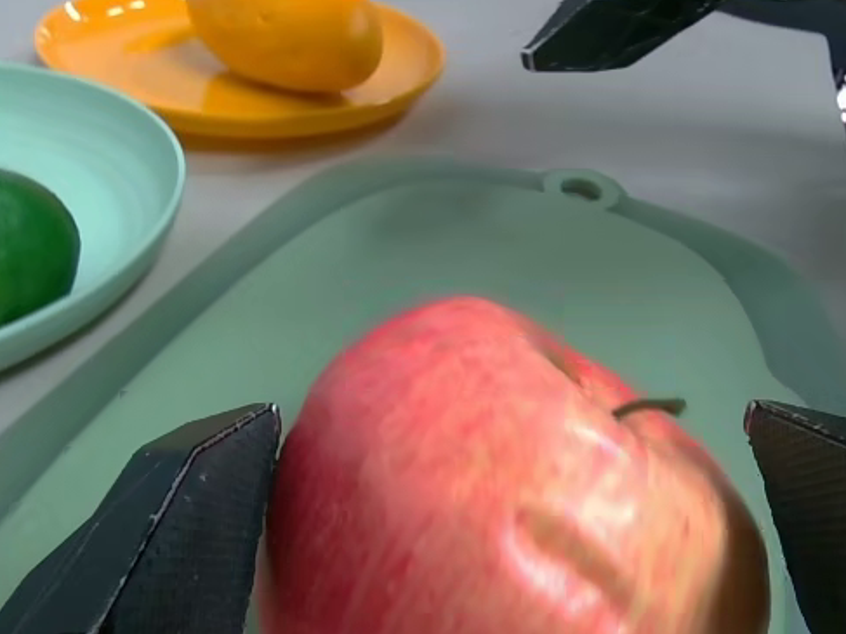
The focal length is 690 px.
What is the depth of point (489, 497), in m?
0.08
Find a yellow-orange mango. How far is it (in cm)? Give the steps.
Pixel: (285, 16)
Endpoints: (189, 12), (382, 30)
Apparent span = √((382 - 189)² + (30 - 12)²) = 194 px
Real span ≈ 9.0 cm
Distance from the camera = focal length · real span / apparent span = 690 · 9.0 / 194 = 32.0 cm
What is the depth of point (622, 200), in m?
0.29
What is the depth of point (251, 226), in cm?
25.2
